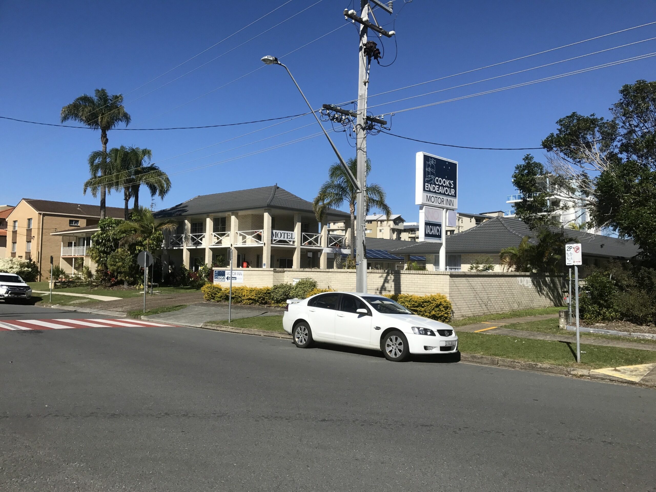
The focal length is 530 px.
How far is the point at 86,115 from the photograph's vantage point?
44688 mm

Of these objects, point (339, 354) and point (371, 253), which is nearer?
point (339, 354)

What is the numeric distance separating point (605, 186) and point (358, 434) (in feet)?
51.1

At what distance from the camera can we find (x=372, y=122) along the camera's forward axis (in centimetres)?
1777

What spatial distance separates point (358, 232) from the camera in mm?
17125

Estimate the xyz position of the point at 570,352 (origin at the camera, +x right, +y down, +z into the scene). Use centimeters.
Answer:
(548, 240, 1205)

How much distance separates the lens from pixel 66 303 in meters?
29.3

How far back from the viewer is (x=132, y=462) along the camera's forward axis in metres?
4.91

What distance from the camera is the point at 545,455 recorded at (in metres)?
5.32

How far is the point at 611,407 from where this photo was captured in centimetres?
756

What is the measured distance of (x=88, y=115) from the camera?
147ft

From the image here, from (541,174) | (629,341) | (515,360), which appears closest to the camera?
(515,360)

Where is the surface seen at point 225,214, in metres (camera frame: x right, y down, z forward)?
(-7.59, -2.32, 39.31)

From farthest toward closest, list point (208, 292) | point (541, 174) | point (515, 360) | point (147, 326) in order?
point (208, 292) → point (541, 174) → point (147, 326) → point (515, 360)

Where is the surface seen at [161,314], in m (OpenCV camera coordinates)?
(-7.15, 2.93, 22.88)

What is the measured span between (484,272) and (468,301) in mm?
2299

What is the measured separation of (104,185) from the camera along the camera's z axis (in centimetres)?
4388

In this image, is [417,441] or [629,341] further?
[629,341]

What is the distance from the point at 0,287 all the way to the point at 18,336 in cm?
1750

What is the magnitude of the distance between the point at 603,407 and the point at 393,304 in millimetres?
5931

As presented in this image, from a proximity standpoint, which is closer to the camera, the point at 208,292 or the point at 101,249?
the point at 208,292

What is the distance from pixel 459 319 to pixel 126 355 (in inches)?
445

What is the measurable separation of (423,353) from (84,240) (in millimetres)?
48191
